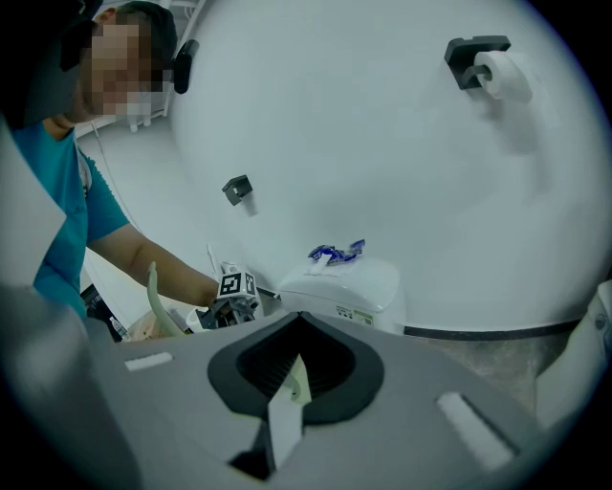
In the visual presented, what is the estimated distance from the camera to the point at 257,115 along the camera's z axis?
52.2 centimetres

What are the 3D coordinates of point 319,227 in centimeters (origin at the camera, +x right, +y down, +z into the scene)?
(7.0, -6.6, 65.0)

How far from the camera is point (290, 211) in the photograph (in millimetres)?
710

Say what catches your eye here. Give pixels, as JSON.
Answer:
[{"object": "thin pale strip", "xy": [285, 406]}, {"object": "paper roll", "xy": [498, 73]}]

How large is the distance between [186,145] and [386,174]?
70.00 inches

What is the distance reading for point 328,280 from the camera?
0.352 m

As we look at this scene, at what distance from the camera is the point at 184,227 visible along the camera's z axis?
1.359m

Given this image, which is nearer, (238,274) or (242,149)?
(238,274)

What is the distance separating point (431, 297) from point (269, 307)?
127.7cm

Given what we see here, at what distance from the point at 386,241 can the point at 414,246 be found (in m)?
0.101

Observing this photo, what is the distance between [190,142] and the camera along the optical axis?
0.992 meters

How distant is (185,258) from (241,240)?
2.650 ft

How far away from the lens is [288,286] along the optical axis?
0.460 m

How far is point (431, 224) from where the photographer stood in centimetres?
36.9

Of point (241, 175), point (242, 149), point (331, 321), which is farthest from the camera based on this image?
point (241, 175)

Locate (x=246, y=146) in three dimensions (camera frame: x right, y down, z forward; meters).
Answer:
(-0.310, -0.506, 0.661)

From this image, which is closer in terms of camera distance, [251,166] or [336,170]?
[336,170]

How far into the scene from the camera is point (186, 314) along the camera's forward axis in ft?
4.141
